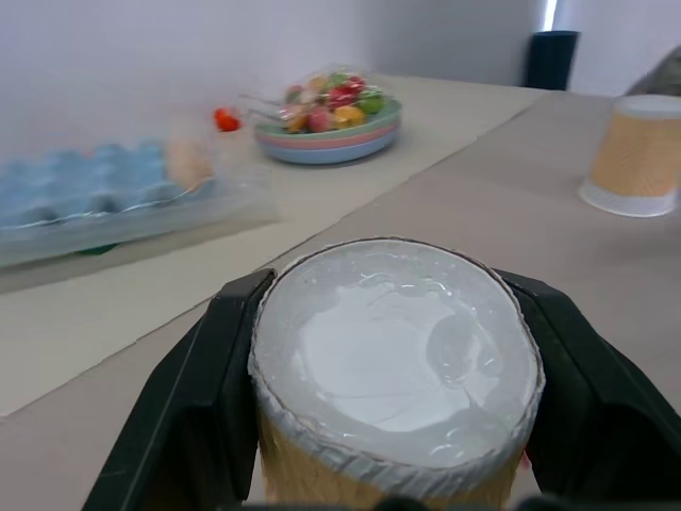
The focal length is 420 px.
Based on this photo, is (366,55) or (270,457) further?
(366,55)

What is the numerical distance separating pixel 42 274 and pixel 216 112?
38.6cm

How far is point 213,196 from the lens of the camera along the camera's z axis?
36.7 centimetres

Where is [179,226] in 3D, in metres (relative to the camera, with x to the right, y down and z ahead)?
(-0.140, -0.027, 0.365)

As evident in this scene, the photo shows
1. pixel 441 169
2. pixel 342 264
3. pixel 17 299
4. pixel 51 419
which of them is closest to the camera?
pixel 342 264

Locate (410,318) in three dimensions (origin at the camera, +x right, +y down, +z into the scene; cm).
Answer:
(1.2, 1.1, 7.3)

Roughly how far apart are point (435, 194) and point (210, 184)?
0.213 m

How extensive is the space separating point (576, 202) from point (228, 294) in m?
0.381

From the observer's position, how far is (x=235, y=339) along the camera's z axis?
0.067 meters

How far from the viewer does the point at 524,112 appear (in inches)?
23.97

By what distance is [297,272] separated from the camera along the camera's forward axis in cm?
7.9

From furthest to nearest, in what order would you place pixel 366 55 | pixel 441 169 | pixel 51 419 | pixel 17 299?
pixel 366 55 → pixel 441 169 → pixel 17 299 → pixel 51 419

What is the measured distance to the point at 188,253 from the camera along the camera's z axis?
0.363m

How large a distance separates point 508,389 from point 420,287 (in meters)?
0.023

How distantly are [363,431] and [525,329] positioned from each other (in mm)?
32

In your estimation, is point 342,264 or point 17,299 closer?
point 342,264

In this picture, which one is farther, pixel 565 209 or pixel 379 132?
pixel 379 132

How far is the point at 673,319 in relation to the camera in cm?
24.5

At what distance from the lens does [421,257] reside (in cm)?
8.0

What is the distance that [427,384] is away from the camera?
0.064 metres

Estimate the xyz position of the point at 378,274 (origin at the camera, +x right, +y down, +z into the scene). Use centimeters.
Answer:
(0.7, 0.3, 7.9)

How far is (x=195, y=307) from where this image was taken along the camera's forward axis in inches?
11.86

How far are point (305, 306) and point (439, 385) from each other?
26 millimetres
